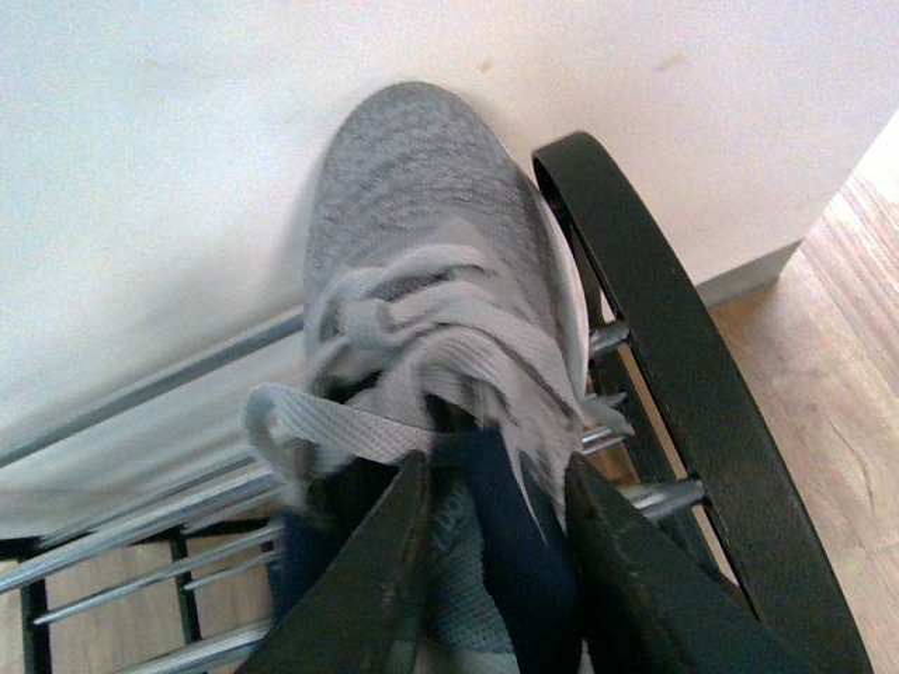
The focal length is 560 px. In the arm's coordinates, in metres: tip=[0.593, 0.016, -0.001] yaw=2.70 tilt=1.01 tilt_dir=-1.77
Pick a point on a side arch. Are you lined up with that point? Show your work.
Side arch: pixel (660, 323)
Spot straight below the gripper: (493, 468)
Gap right in the picture ≈ 0.034 m
Gap up in the picture ≈ 0.039 m
Picture right, in the arm's axes = (cos(yaw), sin(yaw)) = (cos(2.70), sin(2.70)) = (-0.904, 0.427)
Picture up, in the arm's axes = (-sin(yaw), cos(yaw)) = (-0.427, -0.904)
Move = gap right × picture right + gap up × picture up = 0.034 × (-0.904, 0.427) + 0.039 × (-0.427, -0.904) = (-0.047, -0.021) m
New position = tip + move = (0.593, 0.016) + (-0.047, -0.021) = (0.546, -0.005) m
Distance to move = √((-0.047)² + (-0.021)²) = 0.051 m
Lined up (within 0.02 m)? 0.051 ≥ 0.02, so no
